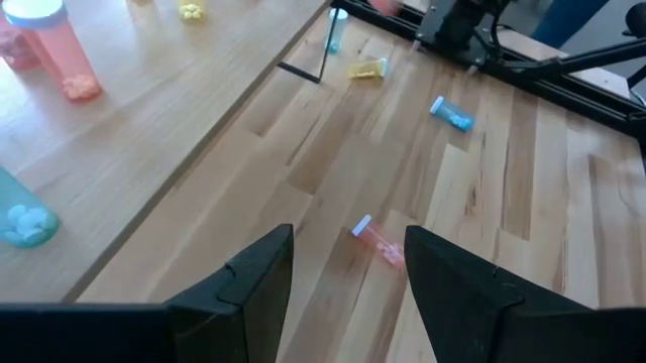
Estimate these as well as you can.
Question: Suppose someone stood far beyond both objects, looking straight back toward the camera. Which would be nearer to them, the pink bottle at pixel <36, 15> or the blue bottle at pixel <445, 110>?
Answer: the blue bottle

Question: If two balls were rolled at equal speed straight from the camera, one to the pink bottle at pixel <36, 15> and one to the blue bottle at pixel <445, 110>, which object would be hit first, the pink bottle at pixel <36, 15> or the blue bottle at pixel <445, 110>?
Answer: the pink bottle

Question: If I want to set a napkin beside the pink bottle at pixel <36, 15> on the side away from the white cap at pixel <357, 230>, which side of the pink bottle at pixel <36, 15> is that in the image, left or right?
Answer: left

Question: To slide the blue bottle at pixel <445, 110> to the nearest side edge of the photo, which way should it move, right or left?
Answer: right

Question: If the photo were rotated 180 degrees, which side would the pink bottle at pixel <36, 15> end up on, right or left?
Answer: right

